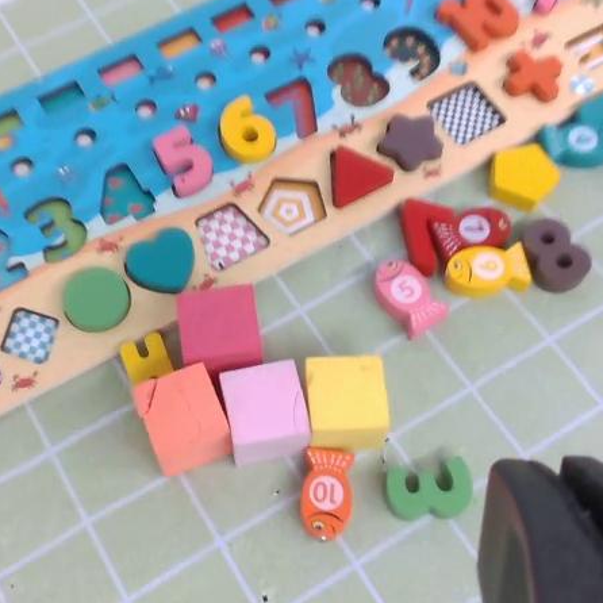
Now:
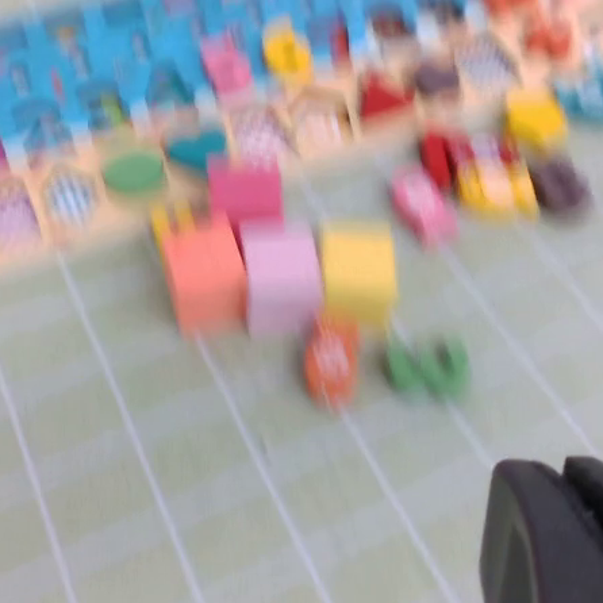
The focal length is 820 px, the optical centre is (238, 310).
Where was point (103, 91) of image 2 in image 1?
[54, 210]
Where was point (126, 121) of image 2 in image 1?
[84, 244]
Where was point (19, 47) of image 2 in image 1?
out of view
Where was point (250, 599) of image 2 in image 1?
out of view
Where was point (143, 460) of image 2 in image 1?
out of view
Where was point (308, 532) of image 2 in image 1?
out of view
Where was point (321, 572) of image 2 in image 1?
out of view
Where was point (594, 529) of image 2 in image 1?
on the gripper
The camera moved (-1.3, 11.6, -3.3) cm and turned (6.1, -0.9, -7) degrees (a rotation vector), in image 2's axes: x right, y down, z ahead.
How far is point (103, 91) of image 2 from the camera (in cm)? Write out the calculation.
Match in image 1: (54, 210)
Lens distortion: small
Without the rotation = (54, 210) rotated by (-6.1, 0.9, 7) degrees = (77, 277)
Disparity in y = 277 - 91 = 186 px
Pixels from centre = 277 - 310 = -33 px
Depth = (focal length * move down - pixels from centre * move ahead) / disparity = (820 * 11.6 - (-33) * (-3.3)) / 186 = (9512 - 108.9) / 186 = 9403.1 / 186 = 50.6 cm
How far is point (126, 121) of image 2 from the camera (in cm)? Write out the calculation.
Match in image 1: (84, 244)
Lens distortion: small
Without the rotation = (84, 244) rotated by (-6.1, 0.9, 7) degrees = (102, 314)
Disparity in y = 314 - 121 = 193 px
Pixels from centre = 314 - 310 = 4 px
Depth = (focal length * move down - pixels from centre * move ahead) / disparity = (820 * 11.6 - 4 * (-3.3)) / 193 = (9512 - (-13.2)) / 193 = 9525.2 / 193 = 49.4 cm
